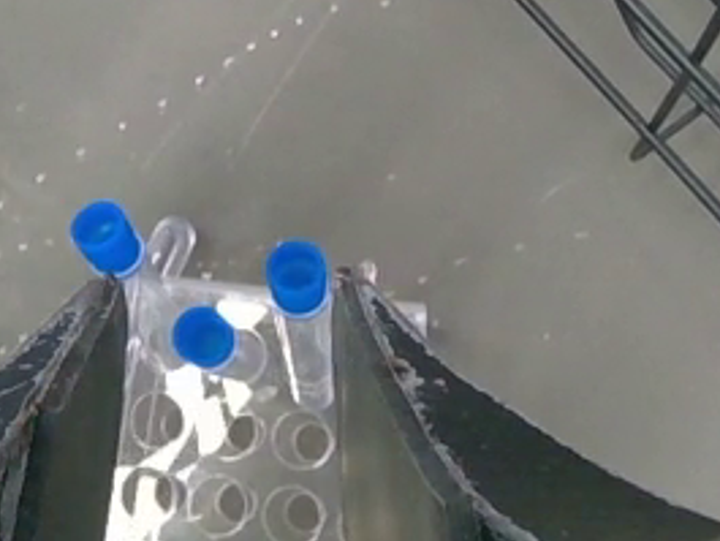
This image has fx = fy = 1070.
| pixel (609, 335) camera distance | 30.8cm |
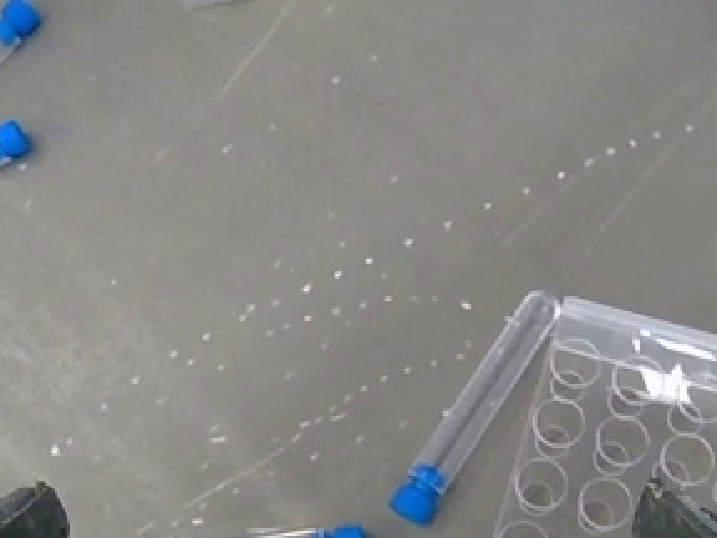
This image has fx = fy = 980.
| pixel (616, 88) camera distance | 35.9cm |
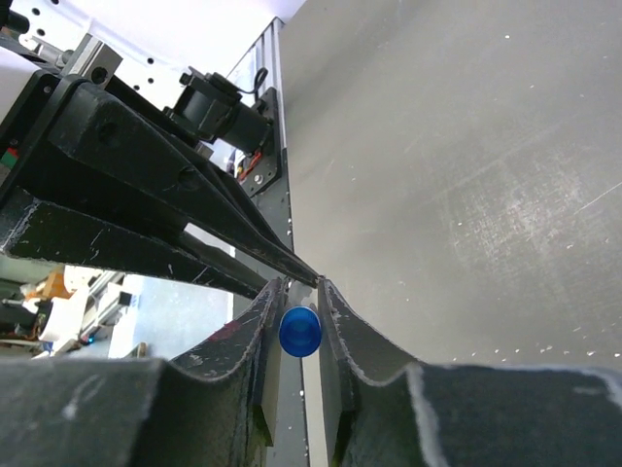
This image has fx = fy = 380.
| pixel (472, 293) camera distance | 27.1cm |
